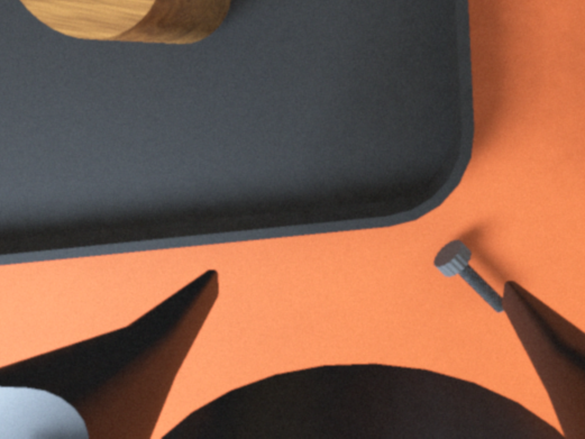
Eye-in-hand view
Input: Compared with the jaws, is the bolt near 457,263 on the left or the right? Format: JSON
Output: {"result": "right"}
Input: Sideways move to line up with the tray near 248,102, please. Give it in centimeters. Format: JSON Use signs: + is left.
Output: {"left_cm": 4}
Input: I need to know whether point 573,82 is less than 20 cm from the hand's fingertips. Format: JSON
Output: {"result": true}
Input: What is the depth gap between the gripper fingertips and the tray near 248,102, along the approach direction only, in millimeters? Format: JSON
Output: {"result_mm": 45}
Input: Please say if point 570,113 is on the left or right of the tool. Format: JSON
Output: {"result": "right"}
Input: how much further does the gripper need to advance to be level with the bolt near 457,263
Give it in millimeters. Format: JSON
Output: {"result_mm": 33}
